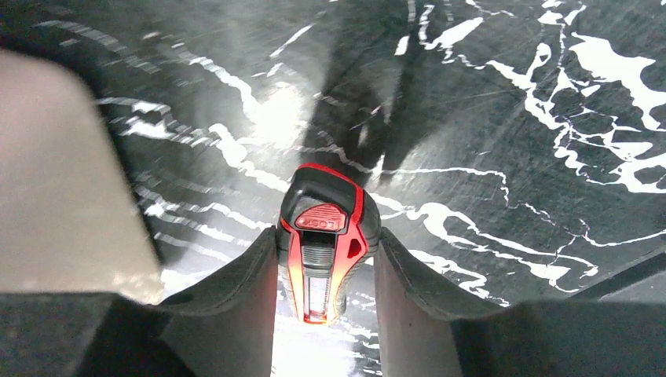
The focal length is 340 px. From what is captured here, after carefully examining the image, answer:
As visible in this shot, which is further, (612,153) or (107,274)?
(107,274)

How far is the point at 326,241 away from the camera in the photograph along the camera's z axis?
12.4 centimetres

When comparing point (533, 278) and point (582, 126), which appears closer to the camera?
point (582, 126)

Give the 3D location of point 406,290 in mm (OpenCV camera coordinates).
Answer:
(17, 24, 82)

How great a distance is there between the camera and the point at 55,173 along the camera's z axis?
0.128 m

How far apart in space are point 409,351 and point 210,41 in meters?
0.114

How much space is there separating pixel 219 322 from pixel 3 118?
109mm

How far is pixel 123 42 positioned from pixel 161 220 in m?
0.114

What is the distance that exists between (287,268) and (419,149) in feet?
0.232

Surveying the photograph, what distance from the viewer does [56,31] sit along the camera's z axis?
123mm

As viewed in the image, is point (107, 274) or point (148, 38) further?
point (107, 274)

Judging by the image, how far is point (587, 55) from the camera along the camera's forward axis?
0.101 metres

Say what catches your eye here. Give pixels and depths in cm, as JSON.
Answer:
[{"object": "beige toolbox", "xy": [63, 181], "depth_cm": 13.3}, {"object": "red utility knife", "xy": [322, 243], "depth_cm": 12.4}]

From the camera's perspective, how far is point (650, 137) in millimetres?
117

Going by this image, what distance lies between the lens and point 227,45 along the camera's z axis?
117 mm

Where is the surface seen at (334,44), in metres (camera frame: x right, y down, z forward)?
(0.000, -0.048, 0.111)

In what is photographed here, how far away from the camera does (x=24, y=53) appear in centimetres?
13.2

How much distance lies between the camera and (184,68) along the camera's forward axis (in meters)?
0.126
